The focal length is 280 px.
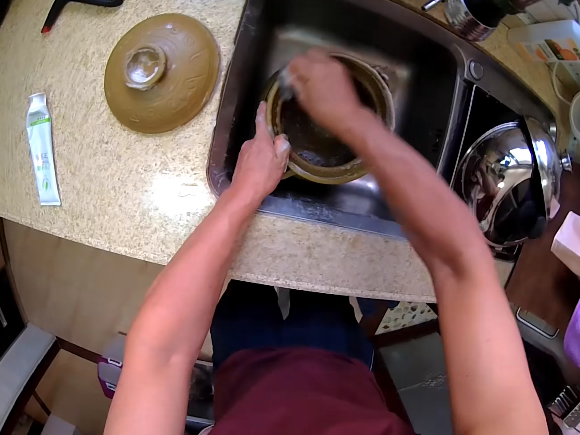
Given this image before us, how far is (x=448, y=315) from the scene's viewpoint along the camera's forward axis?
214 millimetres

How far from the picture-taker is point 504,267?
1.589 ft

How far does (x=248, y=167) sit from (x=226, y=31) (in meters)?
0.196

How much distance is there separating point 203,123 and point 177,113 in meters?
0.041

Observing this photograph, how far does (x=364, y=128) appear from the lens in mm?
311

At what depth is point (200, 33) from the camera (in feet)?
0.929

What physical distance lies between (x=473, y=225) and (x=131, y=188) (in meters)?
0.448

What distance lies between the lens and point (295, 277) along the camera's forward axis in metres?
0.432

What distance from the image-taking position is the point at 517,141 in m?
0.362

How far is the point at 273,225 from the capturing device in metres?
0.400

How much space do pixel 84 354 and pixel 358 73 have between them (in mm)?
2502

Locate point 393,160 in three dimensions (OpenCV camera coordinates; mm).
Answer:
(116, -64, 288)

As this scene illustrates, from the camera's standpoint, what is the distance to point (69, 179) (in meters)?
0.343

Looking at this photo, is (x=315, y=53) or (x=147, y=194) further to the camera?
(x=147, y=194)

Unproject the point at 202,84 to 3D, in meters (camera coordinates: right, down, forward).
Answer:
(-0.110, -0.169, 0.306)

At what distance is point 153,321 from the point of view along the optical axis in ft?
0.768

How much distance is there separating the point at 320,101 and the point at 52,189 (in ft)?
1.482

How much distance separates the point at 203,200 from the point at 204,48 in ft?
0.693

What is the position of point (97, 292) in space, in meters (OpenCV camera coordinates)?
(-1.271, 0.491, 1.440)
